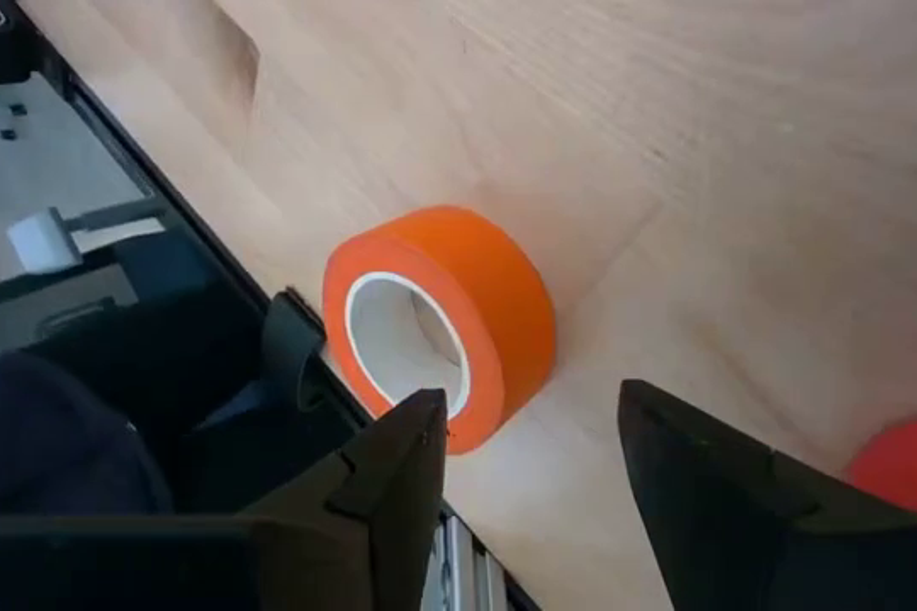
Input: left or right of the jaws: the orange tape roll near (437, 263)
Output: Left, that's it.
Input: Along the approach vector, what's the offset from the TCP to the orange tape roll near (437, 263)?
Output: Around 2 centimetres to go.
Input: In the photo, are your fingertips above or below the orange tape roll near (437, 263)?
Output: The fingertips appear below the orange tape roll near (437, 263) in the photo.
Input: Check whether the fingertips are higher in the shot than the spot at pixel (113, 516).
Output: Yes.
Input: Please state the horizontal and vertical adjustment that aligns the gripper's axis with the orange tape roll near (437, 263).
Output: Move 2 centimetres to the left and 2 centimetres up.
